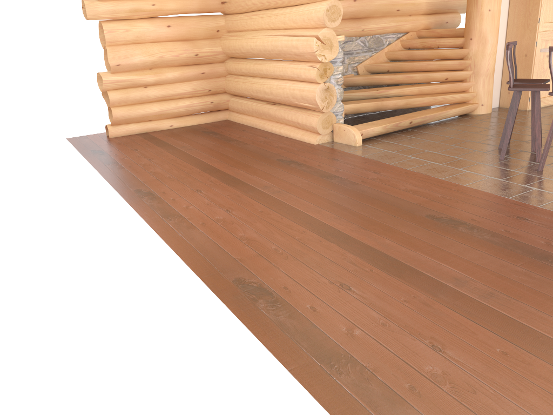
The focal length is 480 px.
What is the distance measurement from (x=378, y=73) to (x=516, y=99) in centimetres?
379

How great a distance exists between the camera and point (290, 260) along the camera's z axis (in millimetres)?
3679

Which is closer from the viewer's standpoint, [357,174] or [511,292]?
[511,292]

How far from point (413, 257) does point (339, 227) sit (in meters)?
0.80

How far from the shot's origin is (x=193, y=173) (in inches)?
241

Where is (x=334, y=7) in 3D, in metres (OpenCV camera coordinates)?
(0.78, -2.70, 6.47)

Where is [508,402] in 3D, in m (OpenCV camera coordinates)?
(1.07, 0.90, 2.21)

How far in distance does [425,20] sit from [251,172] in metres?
5.41

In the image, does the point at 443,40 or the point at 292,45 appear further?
the point at 443,40

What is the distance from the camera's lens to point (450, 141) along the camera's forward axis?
22.4ft

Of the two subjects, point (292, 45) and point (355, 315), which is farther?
point (292, 45)

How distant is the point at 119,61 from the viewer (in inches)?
325

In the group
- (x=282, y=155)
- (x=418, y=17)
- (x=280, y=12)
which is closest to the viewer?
(x=282, y=155)

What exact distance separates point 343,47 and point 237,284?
20.5 feet

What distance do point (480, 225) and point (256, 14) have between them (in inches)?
223

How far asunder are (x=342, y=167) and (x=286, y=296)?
3.07 m

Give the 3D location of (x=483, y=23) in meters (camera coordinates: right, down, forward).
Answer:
(3.48, -3.10, 8.07)

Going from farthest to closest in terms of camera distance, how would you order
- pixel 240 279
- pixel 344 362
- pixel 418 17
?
pixel 418 17 > pixel 240 279 > pixel 344 362

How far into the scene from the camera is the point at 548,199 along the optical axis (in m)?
4.53

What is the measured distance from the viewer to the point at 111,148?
308 inches

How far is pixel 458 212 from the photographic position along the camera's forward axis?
437 centimetres

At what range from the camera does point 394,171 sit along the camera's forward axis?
5655mm

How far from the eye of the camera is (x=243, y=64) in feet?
28.4
